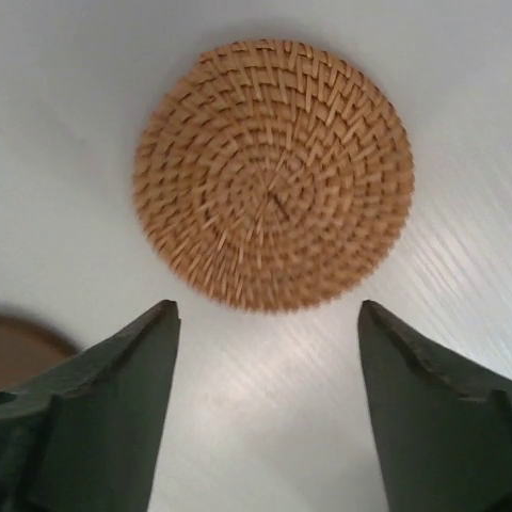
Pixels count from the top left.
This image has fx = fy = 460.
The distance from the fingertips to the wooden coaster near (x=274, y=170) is 1.9 inches.
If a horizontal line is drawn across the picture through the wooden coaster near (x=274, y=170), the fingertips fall below it.
